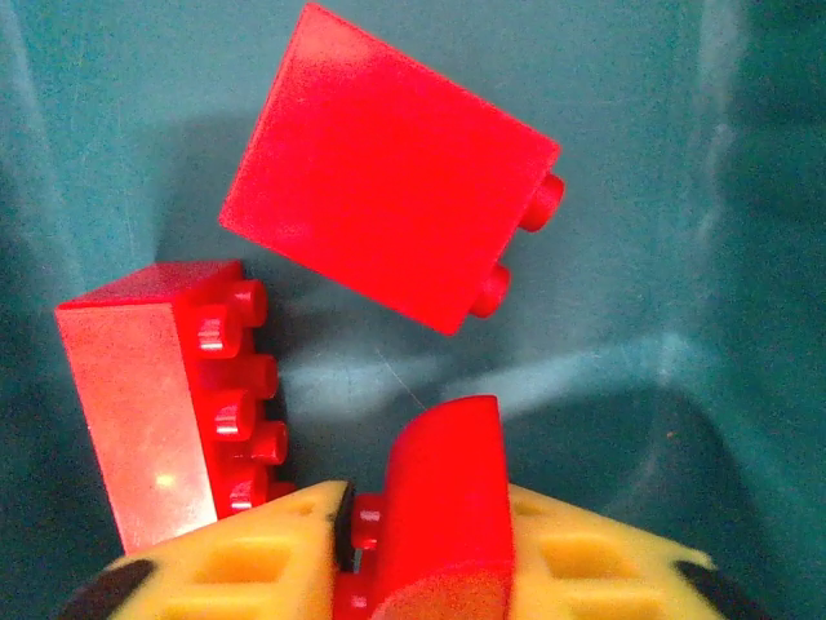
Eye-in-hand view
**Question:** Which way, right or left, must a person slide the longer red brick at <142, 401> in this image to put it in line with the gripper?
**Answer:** Right

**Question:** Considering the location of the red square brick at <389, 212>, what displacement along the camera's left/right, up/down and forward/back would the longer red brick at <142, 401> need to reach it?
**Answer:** 1.6 in right, 1.1 in up, 0.4 in back

